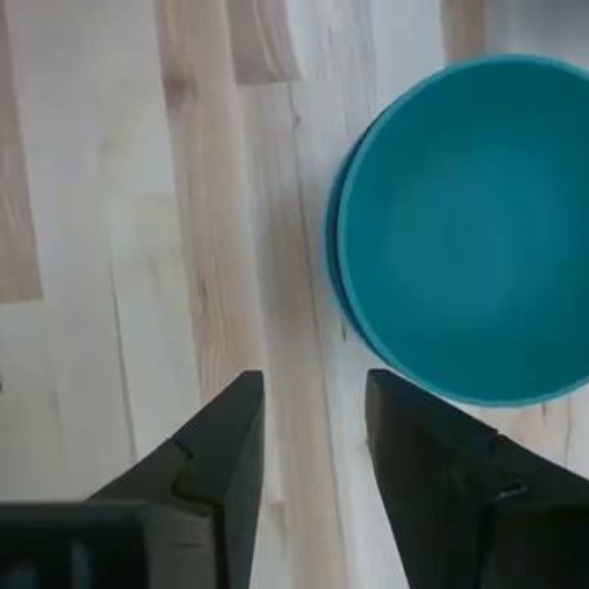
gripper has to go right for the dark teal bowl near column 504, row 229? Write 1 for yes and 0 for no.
1

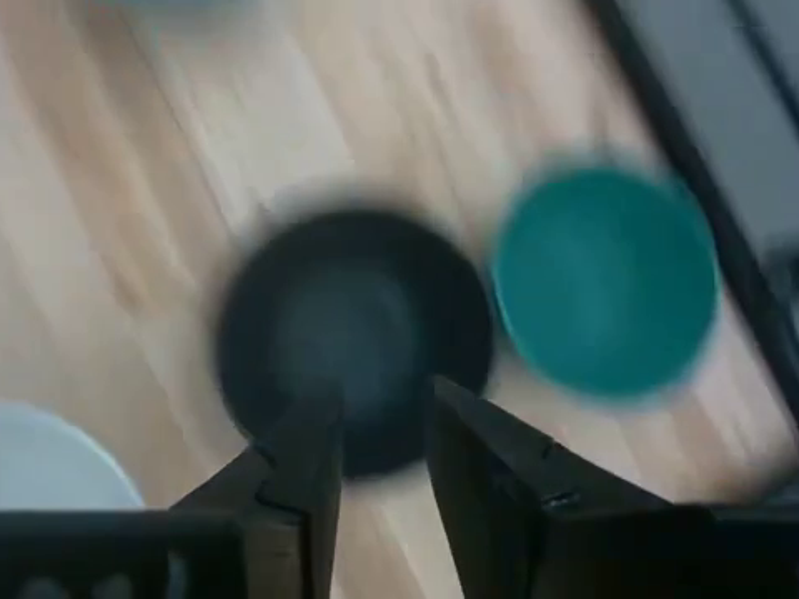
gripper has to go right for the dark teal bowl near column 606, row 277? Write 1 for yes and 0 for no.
1

